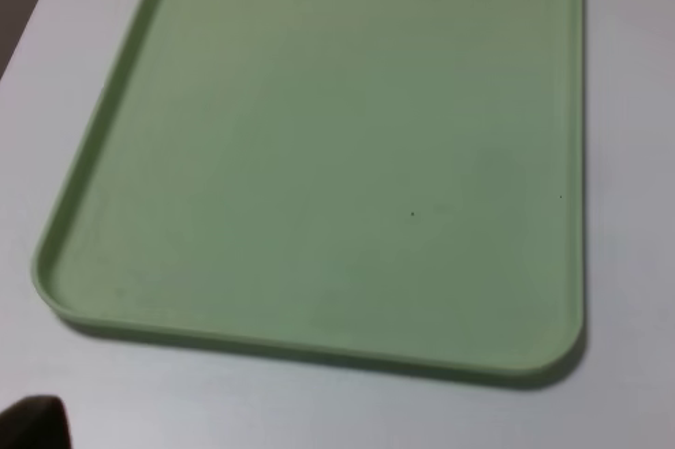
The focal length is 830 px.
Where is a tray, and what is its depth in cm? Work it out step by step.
Position in the image: (328, 164)
Endpoints: (82, 144), (581, 144)
Span in pixels = 581 - 82 = 499 px
Real span ≈ 27.5 cm
Depth = focal length × real span / span in pixels = 830 × 27.5 / 499 = 45.7 cm
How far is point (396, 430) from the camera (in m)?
0.373
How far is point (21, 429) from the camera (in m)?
0.098
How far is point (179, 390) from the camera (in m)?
0.385
